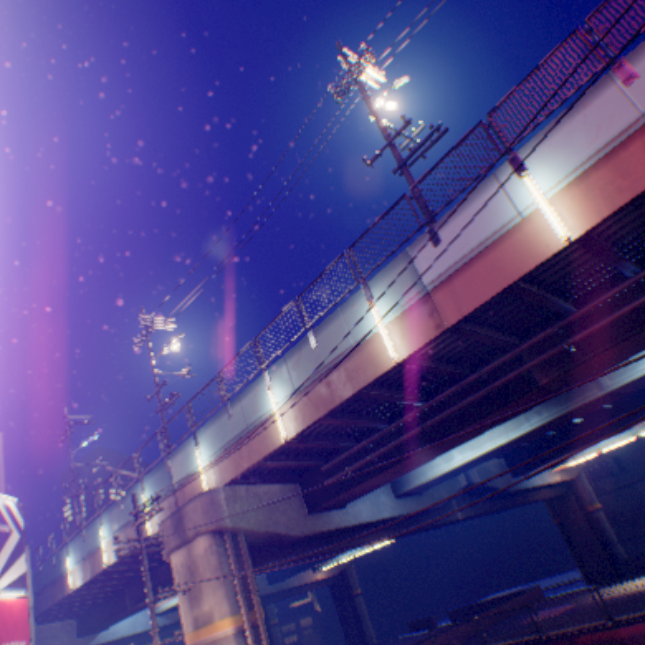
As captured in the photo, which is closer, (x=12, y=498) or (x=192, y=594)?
(x=192, y=594)

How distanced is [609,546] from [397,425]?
28724 mm

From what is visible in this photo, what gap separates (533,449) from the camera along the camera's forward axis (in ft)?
103

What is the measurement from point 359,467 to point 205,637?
7.79m

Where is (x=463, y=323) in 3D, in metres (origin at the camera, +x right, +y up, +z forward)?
(3.62, -0.05, 13.70)

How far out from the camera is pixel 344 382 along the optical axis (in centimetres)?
1529

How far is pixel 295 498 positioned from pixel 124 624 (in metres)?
26.4

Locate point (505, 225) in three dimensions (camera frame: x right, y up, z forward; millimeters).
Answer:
(4145, 2175, 12251)

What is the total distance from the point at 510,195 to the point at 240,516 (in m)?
13.7

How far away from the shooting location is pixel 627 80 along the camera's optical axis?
35.1ft

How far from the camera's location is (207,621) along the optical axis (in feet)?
57.7

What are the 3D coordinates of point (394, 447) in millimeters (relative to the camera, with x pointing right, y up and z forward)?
(2445, -4298, 18012)

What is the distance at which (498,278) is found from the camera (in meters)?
12.2

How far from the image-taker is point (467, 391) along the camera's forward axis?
16.3m

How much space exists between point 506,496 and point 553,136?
1064 inches

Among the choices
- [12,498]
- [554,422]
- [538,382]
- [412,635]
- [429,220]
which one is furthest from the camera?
[412,635]

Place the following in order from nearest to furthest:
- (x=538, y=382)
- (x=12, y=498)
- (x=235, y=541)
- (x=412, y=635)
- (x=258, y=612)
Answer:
(x=538, y=382)
(x=258, y=612)
(x=235, y=541)
(x=12, y=498)
(x=412, y=635)

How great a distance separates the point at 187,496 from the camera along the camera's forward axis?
20.7 metres

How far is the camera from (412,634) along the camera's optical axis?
150 ft

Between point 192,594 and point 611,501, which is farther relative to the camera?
point 611,501

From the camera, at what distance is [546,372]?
1463 cm

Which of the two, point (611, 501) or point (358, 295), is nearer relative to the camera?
point (358, 295)

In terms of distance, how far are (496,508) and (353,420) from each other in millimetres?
19411
